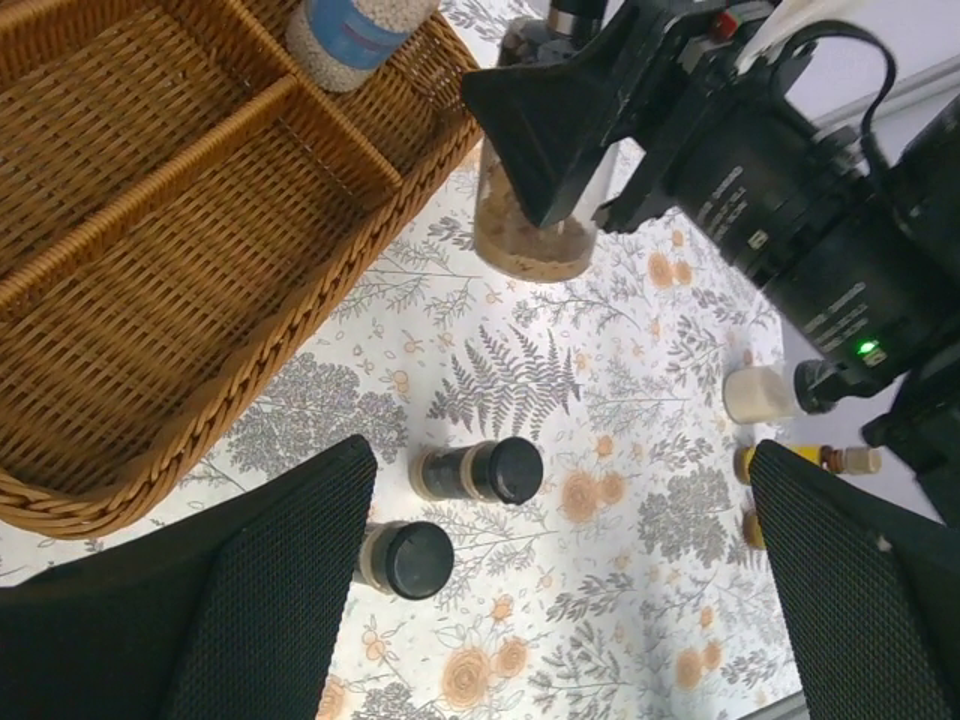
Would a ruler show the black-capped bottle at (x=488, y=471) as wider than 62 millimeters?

No

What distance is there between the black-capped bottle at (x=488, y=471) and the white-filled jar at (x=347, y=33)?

Approx. 280 millimeters

